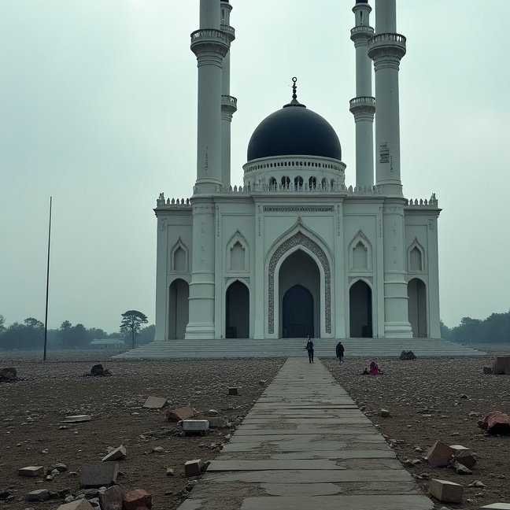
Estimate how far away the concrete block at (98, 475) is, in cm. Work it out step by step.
Opposite edges: (78, 476), (117, 474)
Actual span ≈ 26.6 cm
Span in pixels = √((117 - 78)² + (476 - 474)²) = 39 px
Focal length ≈ 770 px
Depth = focal length · actual span / span in pixels = 770 · 26.6 / 39 = 525.2 cm
